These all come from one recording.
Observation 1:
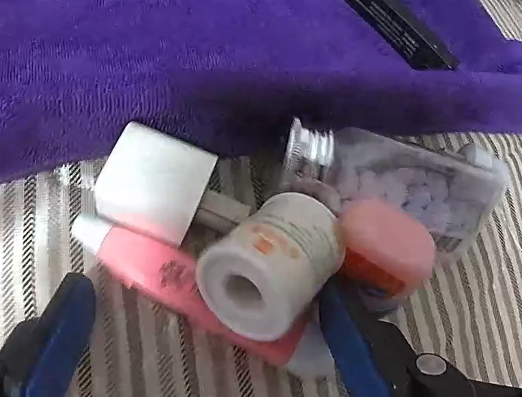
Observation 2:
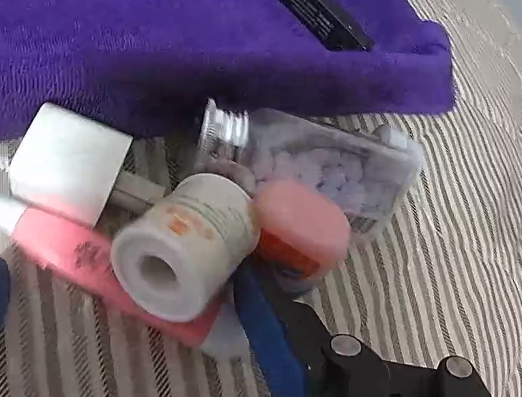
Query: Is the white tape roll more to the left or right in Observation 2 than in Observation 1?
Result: left
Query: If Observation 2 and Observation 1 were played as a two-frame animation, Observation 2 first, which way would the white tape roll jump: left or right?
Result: right
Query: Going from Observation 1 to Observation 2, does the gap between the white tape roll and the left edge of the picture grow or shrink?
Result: shrink
